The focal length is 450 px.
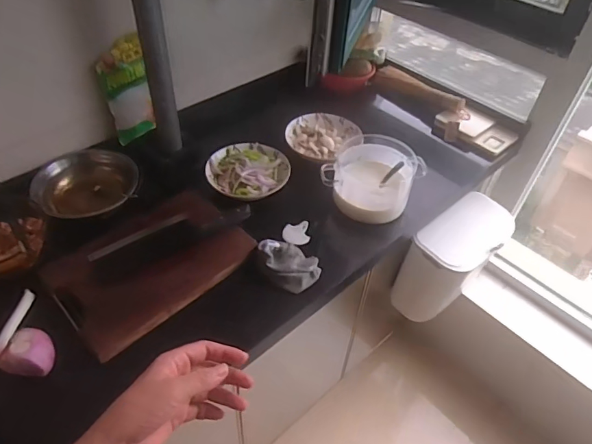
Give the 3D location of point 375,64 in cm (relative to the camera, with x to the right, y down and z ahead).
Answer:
(22.4, -45.2, 129.1)

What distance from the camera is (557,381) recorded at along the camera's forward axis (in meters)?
1.42

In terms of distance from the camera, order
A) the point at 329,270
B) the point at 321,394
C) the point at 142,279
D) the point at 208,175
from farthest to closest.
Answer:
the point at 321,394, the point at 329,270, the point at 208,175, the point at 142,279

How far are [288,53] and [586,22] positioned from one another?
66.2 cm

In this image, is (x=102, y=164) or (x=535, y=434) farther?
(x=535, y=434)

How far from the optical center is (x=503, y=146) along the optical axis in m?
1.11

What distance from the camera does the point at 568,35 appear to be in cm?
97.2

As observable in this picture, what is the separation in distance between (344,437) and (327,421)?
0.06 metres

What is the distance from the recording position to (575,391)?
138.6 centimetres

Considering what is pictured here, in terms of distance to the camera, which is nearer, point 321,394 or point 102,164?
point 102,164

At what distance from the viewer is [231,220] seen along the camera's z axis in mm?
846

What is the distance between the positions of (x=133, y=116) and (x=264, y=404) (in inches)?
32.62

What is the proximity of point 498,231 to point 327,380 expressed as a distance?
2.103 ft

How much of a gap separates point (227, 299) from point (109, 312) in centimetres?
24.4

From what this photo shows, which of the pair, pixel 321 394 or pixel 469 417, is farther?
pixel 469 417

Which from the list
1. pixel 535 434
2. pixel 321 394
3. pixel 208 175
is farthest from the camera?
pixel 535 434

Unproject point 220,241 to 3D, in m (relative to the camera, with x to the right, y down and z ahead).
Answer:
(-0.140, 0.035, 0.835)

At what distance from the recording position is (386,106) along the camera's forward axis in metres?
1.39

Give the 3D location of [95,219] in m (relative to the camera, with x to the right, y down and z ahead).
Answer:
(-0.372, -0.005, 0.828)

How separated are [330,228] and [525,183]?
550 millimetres

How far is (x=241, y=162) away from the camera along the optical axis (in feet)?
3.12

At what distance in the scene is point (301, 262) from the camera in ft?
2.67

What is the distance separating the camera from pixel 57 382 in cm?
72.1
